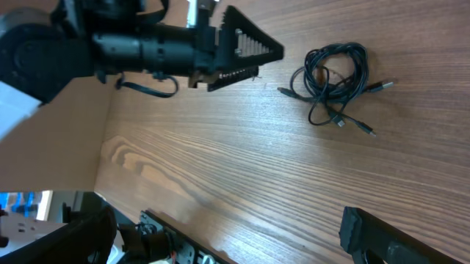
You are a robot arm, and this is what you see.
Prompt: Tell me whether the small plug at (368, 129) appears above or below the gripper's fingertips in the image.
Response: The small plug at (368, 129) appears above the gripper's fingertips in the image.

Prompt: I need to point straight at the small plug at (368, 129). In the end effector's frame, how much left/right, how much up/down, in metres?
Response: Go 0.17 m to the right and 0.05 m down.

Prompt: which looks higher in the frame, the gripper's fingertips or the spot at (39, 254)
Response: In the frame, the gripper's fingertips appear higher than the spot at (39, 254).

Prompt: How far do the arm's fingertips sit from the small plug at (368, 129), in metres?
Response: 0.27 m in a straight line.

